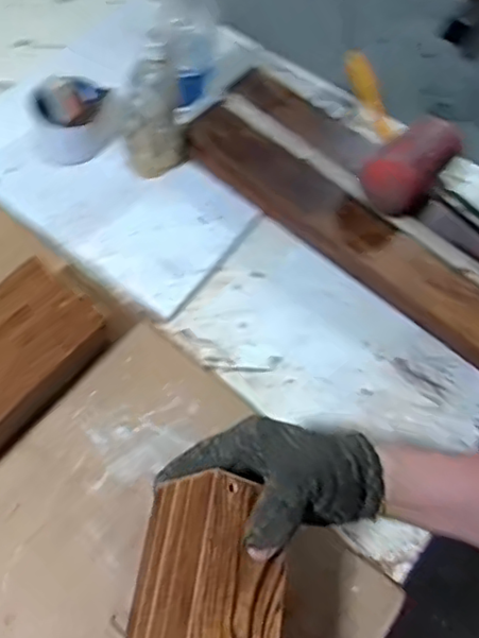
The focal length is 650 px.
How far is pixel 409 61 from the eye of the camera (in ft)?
4.342

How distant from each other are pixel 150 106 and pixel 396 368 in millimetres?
350

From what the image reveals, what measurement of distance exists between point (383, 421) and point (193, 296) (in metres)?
0.214

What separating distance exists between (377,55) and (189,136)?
0.813 meters

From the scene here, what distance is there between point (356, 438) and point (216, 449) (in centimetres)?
9.6

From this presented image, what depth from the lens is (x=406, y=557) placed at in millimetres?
571

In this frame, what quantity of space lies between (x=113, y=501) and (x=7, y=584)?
0.102m

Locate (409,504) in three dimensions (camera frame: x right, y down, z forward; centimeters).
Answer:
(11.1, 12.3, 46.4)

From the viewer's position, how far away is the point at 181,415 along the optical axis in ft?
1.919

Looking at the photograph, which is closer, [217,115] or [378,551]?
[378,551]

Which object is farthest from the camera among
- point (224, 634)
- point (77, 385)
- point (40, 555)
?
point (77, 385)

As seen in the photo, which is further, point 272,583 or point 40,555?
point 40,555

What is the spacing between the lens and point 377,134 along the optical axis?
78.8cm

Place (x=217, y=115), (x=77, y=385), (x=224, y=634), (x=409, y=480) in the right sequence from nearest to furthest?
(x=224, y=634), (x=409, y=480), (x=77, y=385), (x=217, y=115)

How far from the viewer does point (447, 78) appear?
1304mm

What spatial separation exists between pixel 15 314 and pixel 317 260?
0.315 meters

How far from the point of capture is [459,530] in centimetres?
46.2

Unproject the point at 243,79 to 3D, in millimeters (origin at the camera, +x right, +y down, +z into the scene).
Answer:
(4, -284, 759)

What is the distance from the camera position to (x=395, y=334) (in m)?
0.669

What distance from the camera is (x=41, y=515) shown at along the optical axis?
535mm

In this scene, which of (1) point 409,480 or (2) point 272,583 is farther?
(1) point 409,480

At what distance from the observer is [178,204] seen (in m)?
0.705

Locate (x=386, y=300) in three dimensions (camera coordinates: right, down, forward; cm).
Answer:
(14.3, -1.9, 67.4)
